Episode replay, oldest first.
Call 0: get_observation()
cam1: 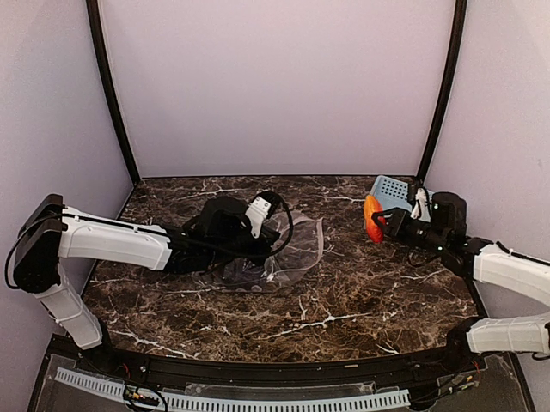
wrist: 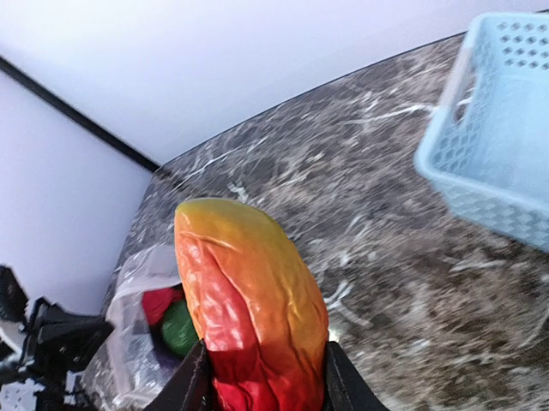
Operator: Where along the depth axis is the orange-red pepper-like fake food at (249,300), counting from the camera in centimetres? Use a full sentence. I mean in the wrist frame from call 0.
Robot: The orange-red pepper-like fake food at (249,300) has a depth from the camera of 8.1 cm.
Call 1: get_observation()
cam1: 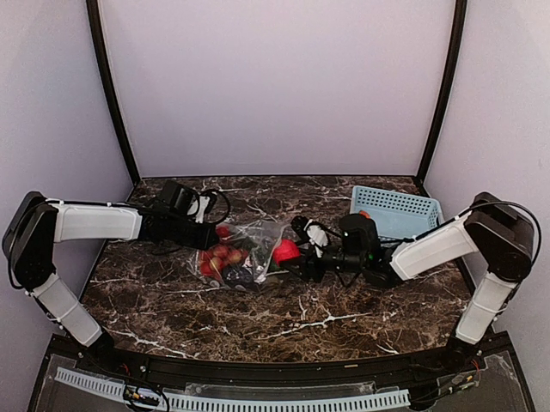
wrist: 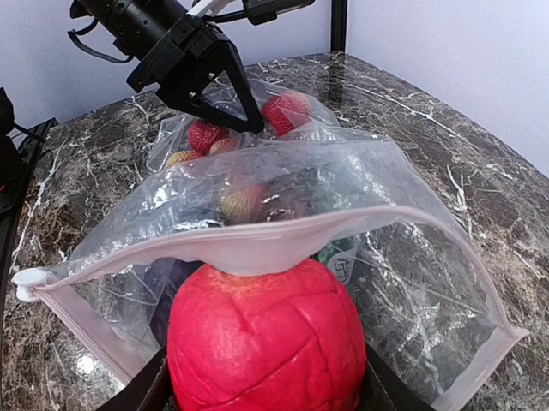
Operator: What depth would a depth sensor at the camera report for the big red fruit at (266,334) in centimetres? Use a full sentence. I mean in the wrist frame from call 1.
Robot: The distance from the camera to the big red fruit at (266,334) is 6.2 cm.
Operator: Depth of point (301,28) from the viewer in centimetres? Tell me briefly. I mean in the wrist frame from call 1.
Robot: The photo places point (301,28) at a depth of 64.1 cm.
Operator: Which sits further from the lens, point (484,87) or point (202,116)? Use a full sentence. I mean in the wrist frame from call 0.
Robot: Comparing how far point (202,116) and point (484,87) are from the camera, the farther is point (202,116).
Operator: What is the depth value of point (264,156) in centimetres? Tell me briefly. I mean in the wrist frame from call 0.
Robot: Point (264,156) is at a depth of 49.7 cm.
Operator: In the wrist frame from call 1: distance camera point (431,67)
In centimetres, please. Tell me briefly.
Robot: The range from the camera to point (431,67) is 47.2 cm.
